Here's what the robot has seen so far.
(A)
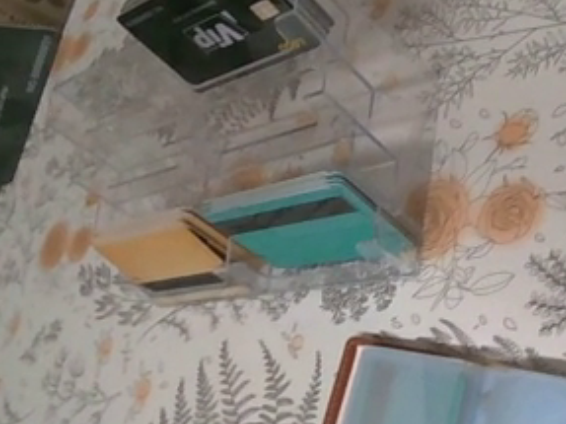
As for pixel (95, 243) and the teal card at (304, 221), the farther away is pixel (95, 243).
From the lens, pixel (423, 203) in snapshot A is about 353 millimeters away.
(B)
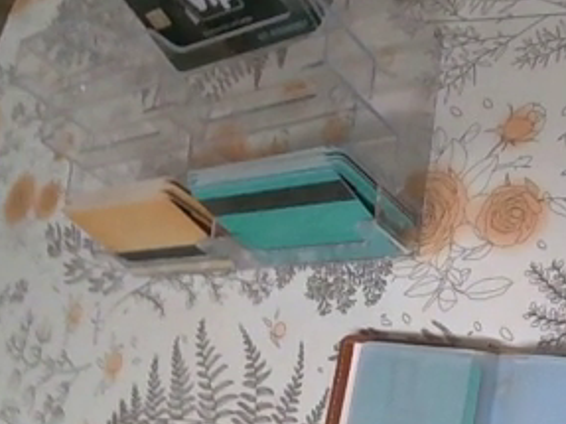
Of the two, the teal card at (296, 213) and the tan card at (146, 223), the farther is the tan card.
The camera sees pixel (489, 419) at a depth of 266 millimeters.
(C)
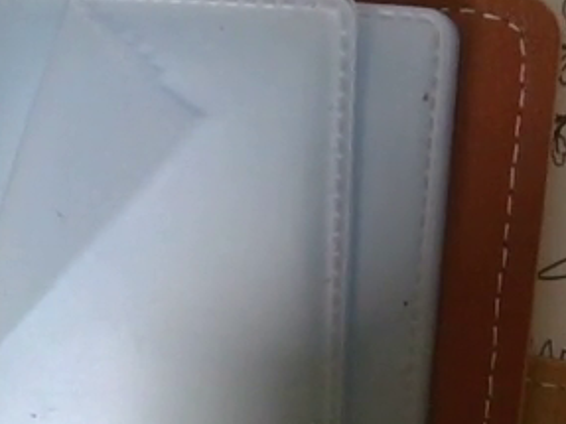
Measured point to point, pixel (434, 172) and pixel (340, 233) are 12 millimeters apart.
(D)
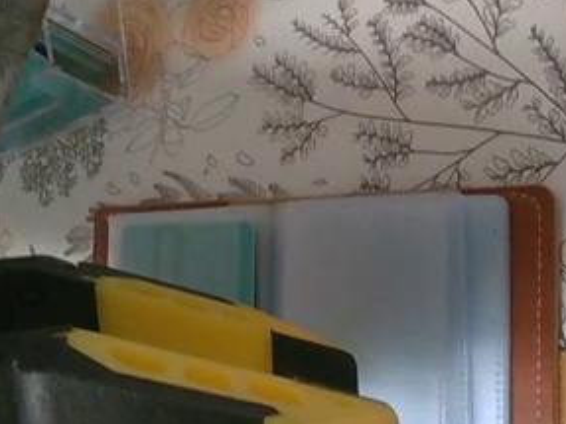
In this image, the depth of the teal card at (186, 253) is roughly 241 millimeters.
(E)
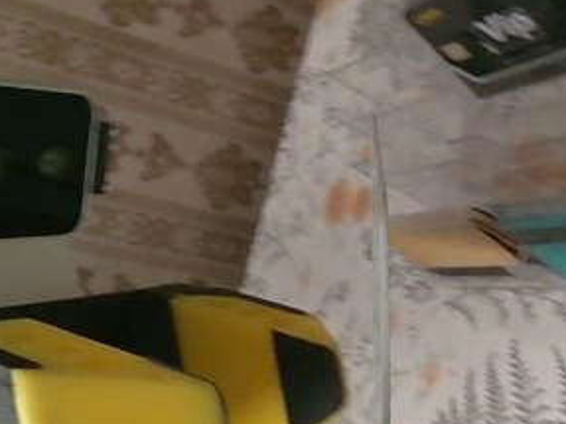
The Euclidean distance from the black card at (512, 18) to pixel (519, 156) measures 127 millimeters.
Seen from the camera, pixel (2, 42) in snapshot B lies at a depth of 703 millimeters.
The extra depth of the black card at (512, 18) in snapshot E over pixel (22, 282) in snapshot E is 70 millimeters.
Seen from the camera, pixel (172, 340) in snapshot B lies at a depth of 418 millimeters.
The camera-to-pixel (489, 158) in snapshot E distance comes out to 422 millimeters.
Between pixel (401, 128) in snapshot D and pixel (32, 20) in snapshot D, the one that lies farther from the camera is pixel (401, 128) in snapshot D.
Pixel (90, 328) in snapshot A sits 529 millimeters from the camera.
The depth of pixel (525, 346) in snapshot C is 85 millimeters.
